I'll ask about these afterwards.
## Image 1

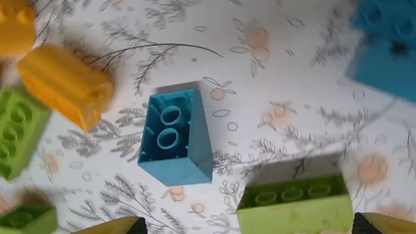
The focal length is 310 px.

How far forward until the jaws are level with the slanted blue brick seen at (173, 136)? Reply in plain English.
The forward distance from the fingertips along the gripper's axis to the slanted blue brick seen at (173, 136) is 9.1 cm.
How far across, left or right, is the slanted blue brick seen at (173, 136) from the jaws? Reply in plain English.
The lateral move that lines the hand up with the slanted blue brick seen at (173, 136) is 4.3 cm to the left.
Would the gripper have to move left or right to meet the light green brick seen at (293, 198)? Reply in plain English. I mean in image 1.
Measured against the claw, the light green brick seen at (293, 198) lies right.
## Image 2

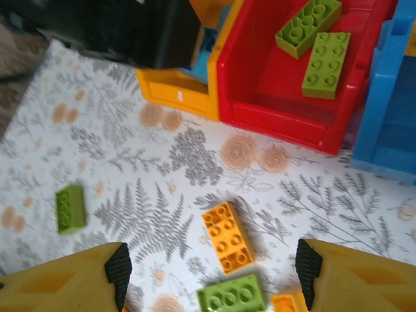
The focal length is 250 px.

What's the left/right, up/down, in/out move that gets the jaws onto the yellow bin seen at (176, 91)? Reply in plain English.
For the tool tip to get to the yellow bin seen at (176, 91), move it 3.8 cm to the left, 1.6 cm up and 22.6 cm forward.
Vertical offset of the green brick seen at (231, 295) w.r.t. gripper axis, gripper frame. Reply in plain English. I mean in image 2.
The up/down offset of the green brick seen at (231, 295) from the tool axis, in the gripper's own frame, is 15.2 cm down.
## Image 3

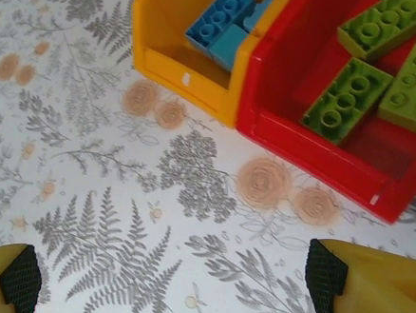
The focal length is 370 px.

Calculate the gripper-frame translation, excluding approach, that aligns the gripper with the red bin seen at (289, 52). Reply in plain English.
Pointing the fingers straight at the red bin seen at (289, 52) calls for a shift of 8.5 cm to the right and 0.4 cm up.
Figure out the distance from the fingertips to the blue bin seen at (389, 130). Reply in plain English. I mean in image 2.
Distance from the fingertips to the blue bin seen at (389, 130): 21.6 cm.
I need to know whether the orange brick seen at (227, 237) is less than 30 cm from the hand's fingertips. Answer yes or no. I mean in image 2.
Yes
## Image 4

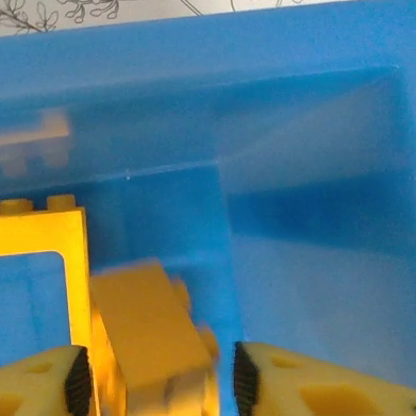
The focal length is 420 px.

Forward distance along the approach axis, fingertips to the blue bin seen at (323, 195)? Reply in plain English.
Along the gripper's pointing direction, the blue bin seen at (323, 195) lies ahead of the fingertips by 2.0 cm.
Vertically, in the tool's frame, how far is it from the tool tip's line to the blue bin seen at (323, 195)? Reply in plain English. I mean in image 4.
The up/down offset of the blue bin seen at (323, 195) from the tool axis, in the gripper's own frame, is 3.2 cm up.
